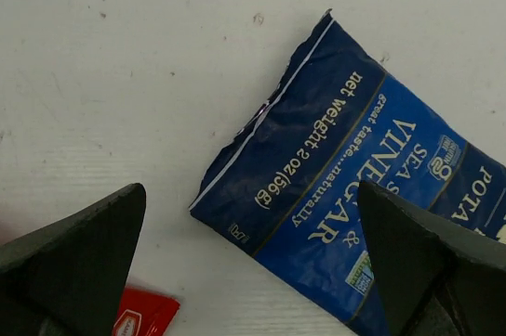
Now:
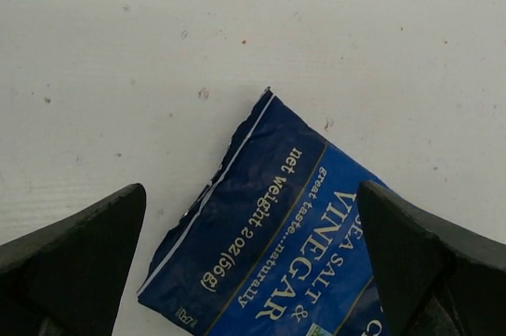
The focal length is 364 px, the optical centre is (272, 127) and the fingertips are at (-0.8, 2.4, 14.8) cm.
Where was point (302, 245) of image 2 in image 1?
[359, 169]
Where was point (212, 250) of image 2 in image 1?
[267, 168]
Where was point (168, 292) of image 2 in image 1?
[221, 207]
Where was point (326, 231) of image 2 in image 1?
[384, 158]
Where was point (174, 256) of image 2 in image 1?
[228, 172]
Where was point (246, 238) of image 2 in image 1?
[301, 158]
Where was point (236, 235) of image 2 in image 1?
[292, 155]
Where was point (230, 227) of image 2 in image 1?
[285, 148]
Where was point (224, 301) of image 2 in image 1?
[278, 219]
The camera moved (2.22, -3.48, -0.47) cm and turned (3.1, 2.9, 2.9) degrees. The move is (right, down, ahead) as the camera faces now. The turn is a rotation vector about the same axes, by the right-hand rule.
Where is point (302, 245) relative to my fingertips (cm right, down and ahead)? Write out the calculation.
In image 1: (359, 169)
Lens distortion: small
With the camera's turn undone = (359, 169) rotated by (-3.1, -2.9, -2.9) degrees = (343, 185)
Disparity in y = 185 - 245 = -60 px
Pixels from centre = 185 - 127 = 58 px
Depth = (focal length × move down - pixels from centre × move ahead) / disparity = (364 × (-3.48) - 58 × (-0.47)) / (-60) = (-1266.72 - (-27.26)) / (-60) = -1239.46 / (-60) = 20.7 cm
Right of the camera = (x - centre x) × depth / focal length = (302 - 272) × 20.7 / 364 = 1.7 cm
Down from the camera = (y - centre y) × depth / focal length = (245 - 127) × 20.7 / 364 = 6.7 cm
From the fingertips = (right, down, depth) - fingertips = (1.7, 6.7, 20.7) - (-0.8, 2.4, 14.8) = (2.5, 4.3, 5.9) cm
Is that point where the fingertips would close? no
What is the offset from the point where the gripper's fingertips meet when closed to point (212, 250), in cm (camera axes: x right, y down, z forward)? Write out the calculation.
In image 1: (267, 168)
Lens distortion: small
With the camera's turn undone = (267, 168) rotated by (-3.1, -2.9, -2.9) degrees = (251, 189)
Disparity in y = 189 - 250 = -61 px
Pixels from centre = 189 - 127 = 62 px
Depth = (focal length × move down - pixels from centre × move ahead) / disparity = (364 × (-3.48) - 62 × (-0.47)) / (-61) = (-1266.72 - (-29.14)) / (-61) = -1237.58 / (-61) = 20.3 cm
Right of the camera = (x - centre x) × depth / focal length = (212 - 272) × 20.3 / 364 = -3.3 cm
Down from the camera = (y - centre y) × depth / focal length = (250 - 127) × 20.3 / 364 = 6.9 cm
From the fingertips = (right, down, depth) - fingertips = (-3.3, 6.9, 20.3) - (-0.8, 2.4, 14.8) = (-2.5, 4.5, 5.5) cm
Is that point where the fingertips would close? no
